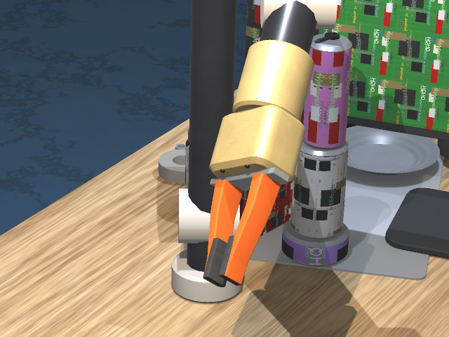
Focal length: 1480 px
Along the camera's viewing axis, the key located at [328, 36] is 1.77 m out.
The 3D distance between the plate located at [389, 151] and the key located at [328, 36] comes to 0.43 m.
When the spot at pixel [240, 194] and the can located at [319, 192] are compared by distance to the camera, the closer is the spot at pixel [240, 194].
Ranking the spot at pixel [345, 177] and the plate located at [389, 151] by depth, the farther comes out as the plate located at [389, 151].
Seen from the camera, the spot at pixel [215, 1] lies at a depth of 1.60 m.
As far as I can tell, the spot at pixel [201, 104] is 1.67 m from the camera.
